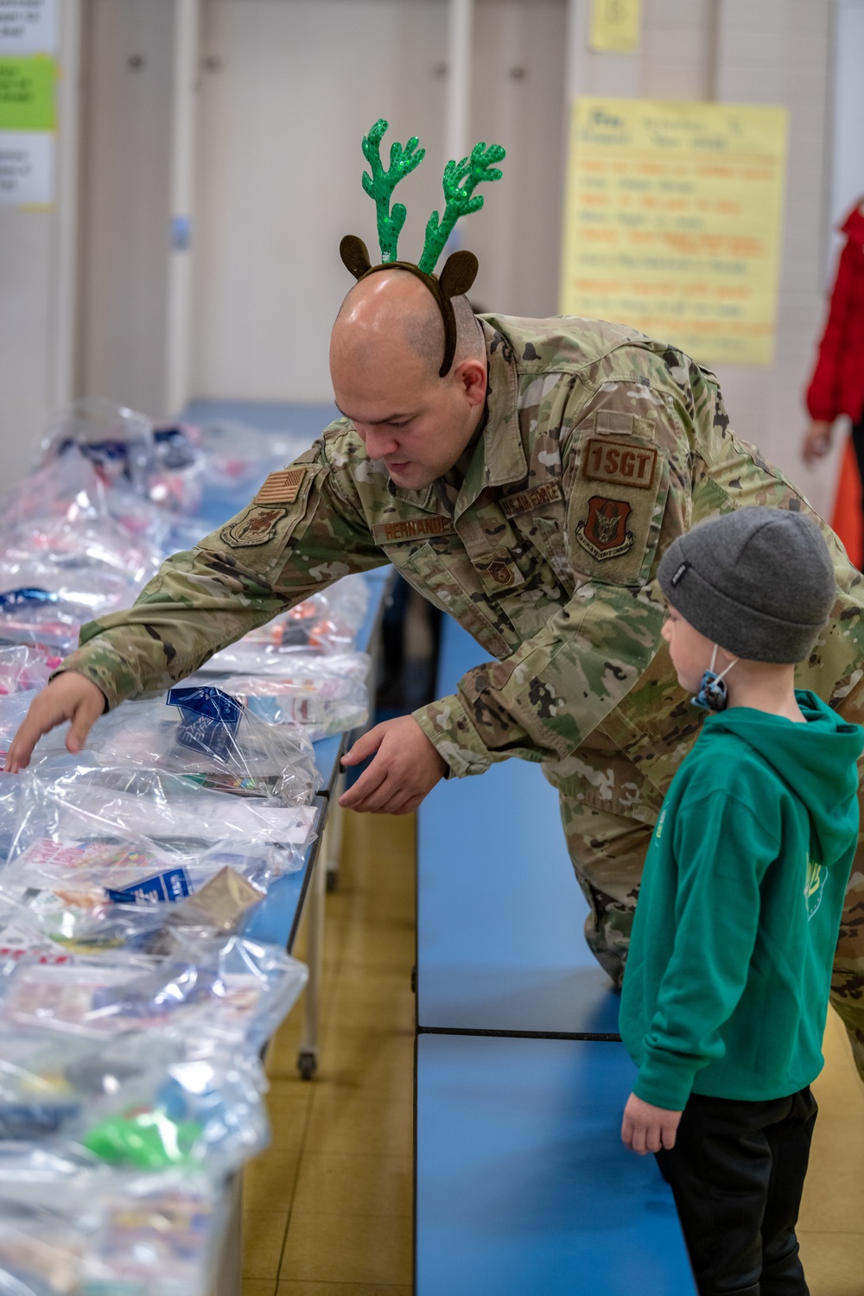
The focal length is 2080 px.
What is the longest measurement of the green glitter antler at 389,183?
End to end, the green glitter antler at 389,183 spans about 0.17 metres.
